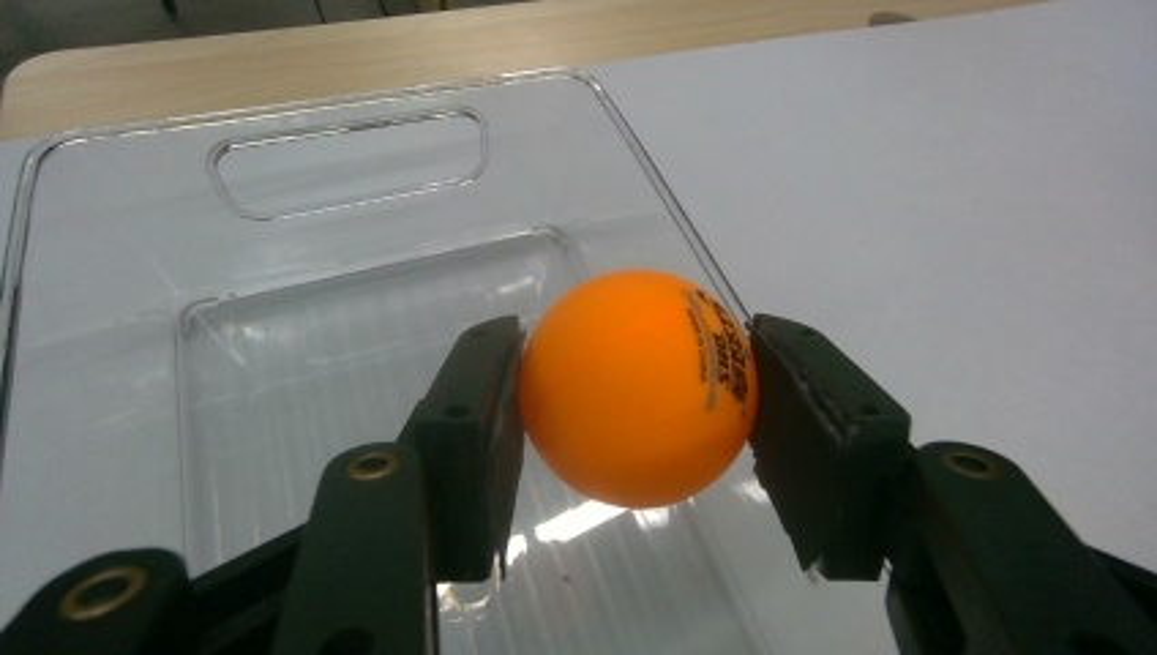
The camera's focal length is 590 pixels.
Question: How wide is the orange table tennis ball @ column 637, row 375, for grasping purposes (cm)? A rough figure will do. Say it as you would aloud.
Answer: Three centimetres

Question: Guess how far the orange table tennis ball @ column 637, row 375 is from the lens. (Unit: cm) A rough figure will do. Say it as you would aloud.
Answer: Seven centimetres

